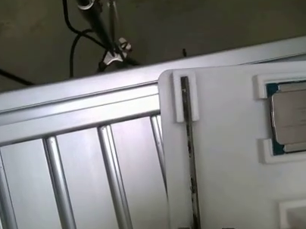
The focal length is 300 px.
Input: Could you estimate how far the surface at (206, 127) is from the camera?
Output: The surface at (206, 127) sits about 0.215 m away.
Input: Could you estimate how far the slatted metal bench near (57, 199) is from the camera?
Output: The slatted metal bench near (57, 199) sits about 0.225 m away.
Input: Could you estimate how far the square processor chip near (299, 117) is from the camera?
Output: The square processor chip near (299, 117) sits about 0.203 m away.
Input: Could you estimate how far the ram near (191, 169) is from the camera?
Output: The ram near (191, 169) sits about 0.208 m away.
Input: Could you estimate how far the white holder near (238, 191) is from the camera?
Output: The white holder near (238, 191) sits about 0.212 m away.
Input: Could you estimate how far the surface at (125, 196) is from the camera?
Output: The surface at (125, 196) sits about 0.224 m away.
